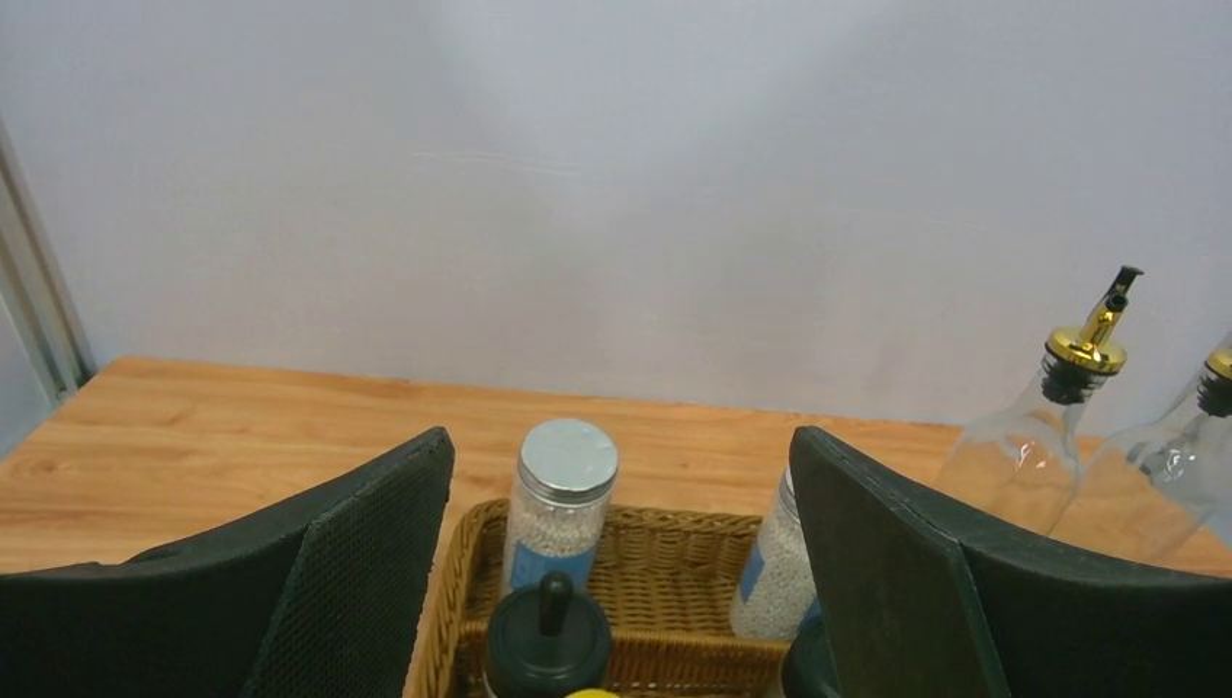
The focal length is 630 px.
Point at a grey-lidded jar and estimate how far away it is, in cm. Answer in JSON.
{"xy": [567, 457], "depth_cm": 35.6}
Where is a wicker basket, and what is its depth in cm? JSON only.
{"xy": [669, 560], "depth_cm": 47.7}
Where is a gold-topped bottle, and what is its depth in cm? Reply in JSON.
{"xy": [1011, 471], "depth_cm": 35.0}
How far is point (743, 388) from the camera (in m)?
0.678
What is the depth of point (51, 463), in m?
0.489
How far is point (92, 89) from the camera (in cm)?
48.4
